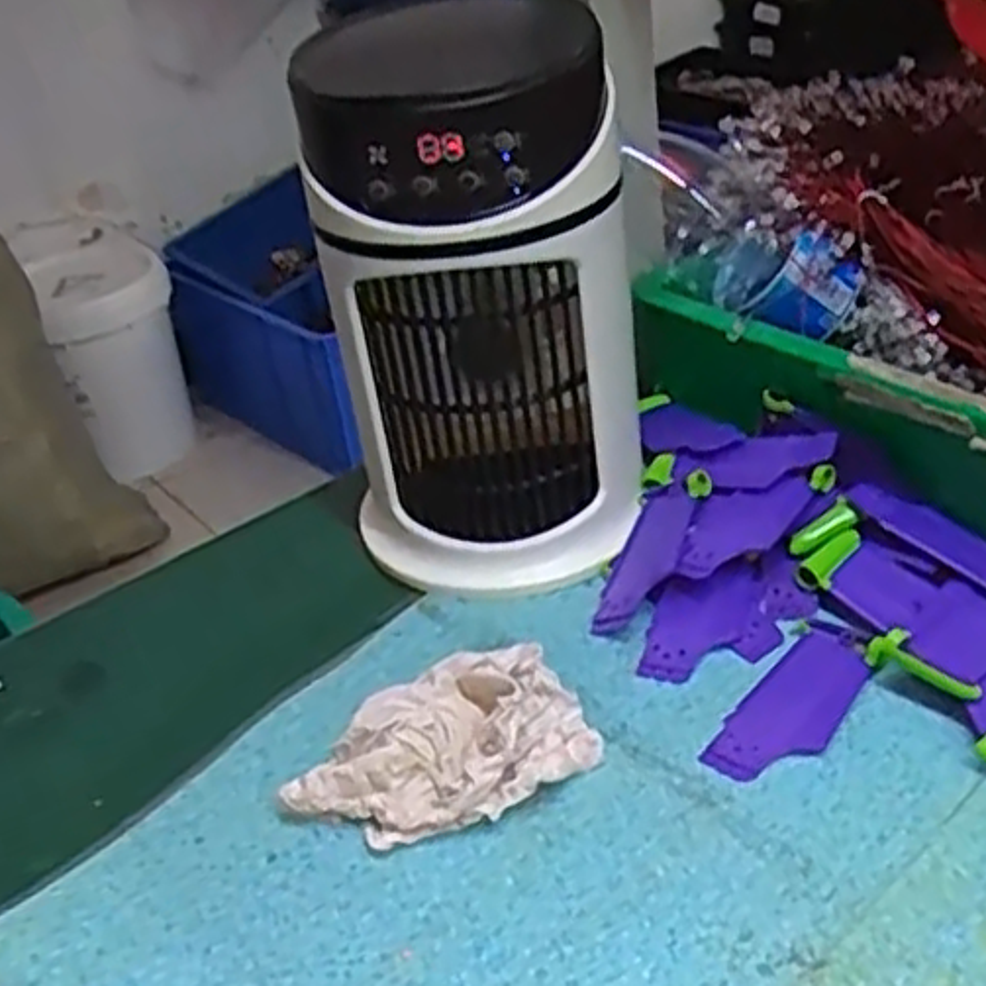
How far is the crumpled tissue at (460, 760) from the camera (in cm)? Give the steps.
Endpoints: (284, 814), (561, 680)
True size ≈ 11.5 cm
Size in pixels = √((561 − 284)² + (814 − 680)²) = 308 px
Focal length ≈ 1170 px
Distance = focal length × true size / size in pixels = 1170 × 11.5 / 308 = 43.7 cm
